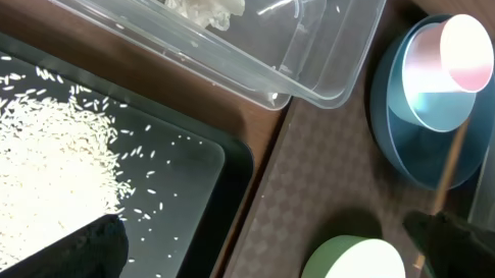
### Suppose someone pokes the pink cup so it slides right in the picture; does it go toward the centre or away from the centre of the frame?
away from the centre

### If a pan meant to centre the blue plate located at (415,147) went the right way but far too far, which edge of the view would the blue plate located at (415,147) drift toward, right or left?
left

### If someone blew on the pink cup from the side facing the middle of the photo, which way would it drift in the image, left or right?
right

